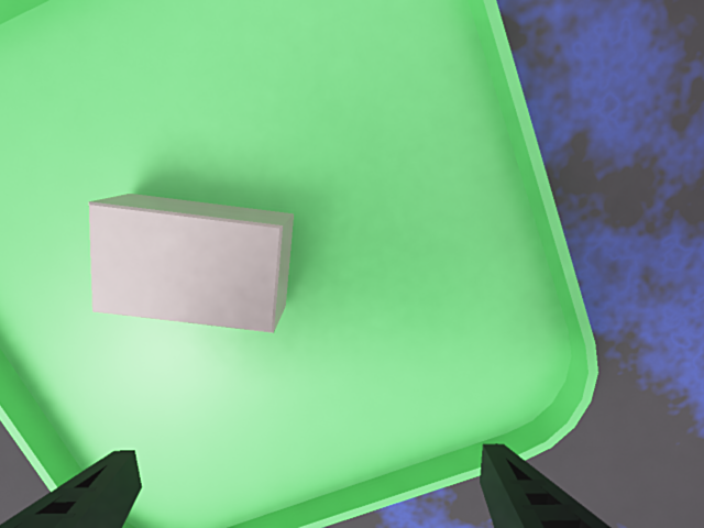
### Is the block at (189, 261) nearer than 4.6 centimeters to the camera or not?
No

### Does the tray at (260, 119) sit beyond the 5 centimeters mark from the camera?
Yes

### How far away does the point at (604, 6) sit from the point where this was shot, in cm?
10.9

